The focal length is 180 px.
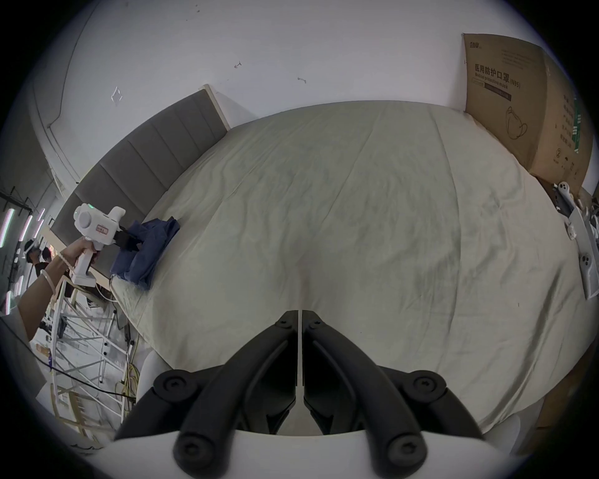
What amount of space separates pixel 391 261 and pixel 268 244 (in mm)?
190

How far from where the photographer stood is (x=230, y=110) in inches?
36.05

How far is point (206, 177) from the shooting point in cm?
55.7

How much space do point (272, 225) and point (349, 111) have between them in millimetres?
641

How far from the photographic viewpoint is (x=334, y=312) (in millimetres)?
199

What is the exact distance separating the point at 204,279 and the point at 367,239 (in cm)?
28.1

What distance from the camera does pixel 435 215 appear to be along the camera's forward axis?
23.4 centimetres

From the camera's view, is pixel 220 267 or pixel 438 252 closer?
pixel 438 252

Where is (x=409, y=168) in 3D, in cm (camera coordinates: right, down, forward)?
(23.4, -15.1, 31.1)

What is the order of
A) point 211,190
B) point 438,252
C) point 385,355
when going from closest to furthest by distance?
point 385,355
point 438,252
point 211,190

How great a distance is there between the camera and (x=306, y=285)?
0.758 feet

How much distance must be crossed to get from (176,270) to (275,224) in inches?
9.52

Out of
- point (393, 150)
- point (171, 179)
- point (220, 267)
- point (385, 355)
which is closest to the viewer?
point (385, 355)

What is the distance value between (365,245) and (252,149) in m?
0.549

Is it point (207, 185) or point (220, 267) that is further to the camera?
point (207, 185)

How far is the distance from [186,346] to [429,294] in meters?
0.362

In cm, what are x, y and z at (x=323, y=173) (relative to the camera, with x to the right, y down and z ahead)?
(5.2, -14.4, 36.7)

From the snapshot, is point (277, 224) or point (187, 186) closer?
point (277, 224)

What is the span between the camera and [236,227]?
0.340 metres

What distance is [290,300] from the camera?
0.738ft

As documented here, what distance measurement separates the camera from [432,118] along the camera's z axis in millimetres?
453

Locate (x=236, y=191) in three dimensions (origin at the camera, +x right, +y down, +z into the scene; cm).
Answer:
(-16.1, -12.6, 42.6)

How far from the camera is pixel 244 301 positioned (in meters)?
0.242
